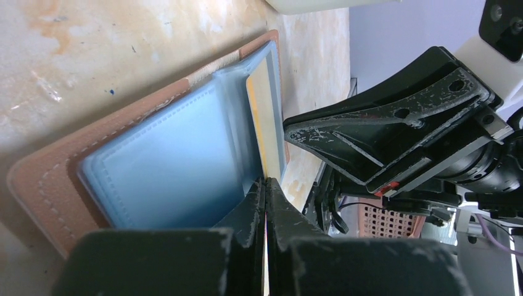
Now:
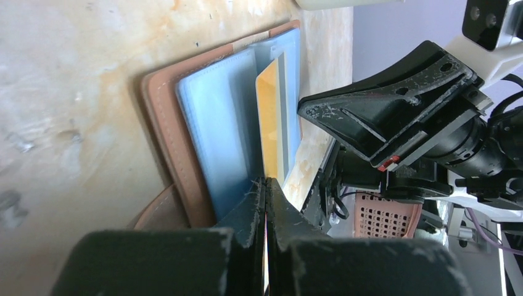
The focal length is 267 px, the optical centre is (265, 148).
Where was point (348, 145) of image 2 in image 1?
[340, 169]
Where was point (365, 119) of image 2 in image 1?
[359, 141]
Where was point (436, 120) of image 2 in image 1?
[443, 142]
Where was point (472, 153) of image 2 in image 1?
[484, 174]
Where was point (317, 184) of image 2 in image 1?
[312, 200]
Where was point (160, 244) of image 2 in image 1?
on the gripper
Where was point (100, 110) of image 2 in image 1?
out of view
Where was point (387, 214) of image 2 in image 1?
[392, 213]
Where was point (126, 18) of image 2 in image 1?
out of view
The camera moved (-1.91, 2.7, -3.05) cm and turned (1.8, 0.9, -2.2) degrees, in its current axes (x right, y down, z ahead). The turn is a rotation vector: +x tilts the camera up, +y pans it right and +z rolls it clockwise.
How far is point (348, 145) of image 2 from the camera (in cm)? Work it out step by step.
Same point in image 1: (340, 169)
Lens distortion: small
Corrected for the turn = (340, 169) rotated by (-1.8, -0.9, 2.2) degrees = (335, 180)
Disparity in y = 180 - 145 = 35 px
Pixels from centre = 180 - 148 = 32 px
Depth = (focal length * move down - pixels from centre * move ahead) / disparity = (267 * 2.7 - 32 * (-3.05)) / 35 = (720.9 - (-97.6)) / 35 = 818.5 / 35 = 23.4 cm
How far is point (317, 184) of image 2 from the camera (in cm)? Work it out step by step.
Same point in image 1: (312, 200)
Lens distortion: small
Corrected for the turn = (312, 200) rotated by (-1.8, -0.9, 2.2) degrees = (306, 210)
Disparity in y = 210 - 184 = 26 px
Pixels from centre = 210 - 148 = 62 px
Depth = (focal length * move down - pixels from centre * move ahead) / disparity = (267 * 2.7 - 62 * (-3.05)) / 26 = (720.9 - (-189.1)) / 26 = 910 / 26 = 35.0 cm
